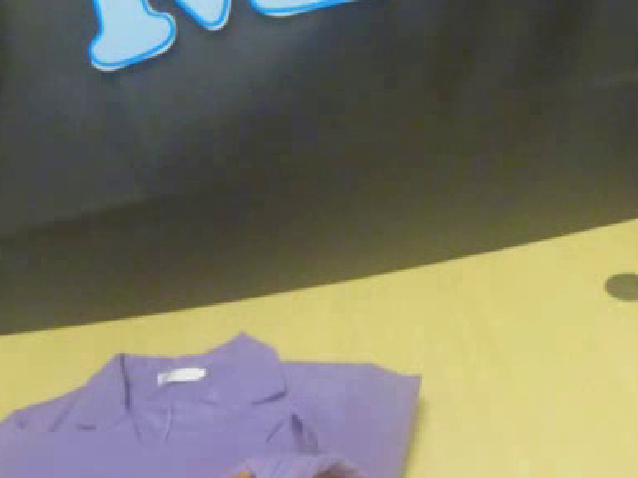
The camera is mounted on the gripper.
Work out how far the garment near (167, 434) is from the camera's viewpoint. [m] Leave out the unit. 0.421
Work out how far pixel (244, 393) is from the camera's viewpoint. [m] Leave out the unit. 0.459
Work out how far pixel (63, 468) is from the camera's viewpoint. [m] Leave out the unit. 0.386
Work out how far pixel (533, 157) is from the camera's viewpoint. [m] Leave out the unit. 0.581
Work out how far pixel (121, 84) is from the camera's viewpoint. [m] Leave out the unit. 0.541
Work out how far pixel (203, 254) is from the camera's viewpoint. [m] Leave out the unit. 0.636
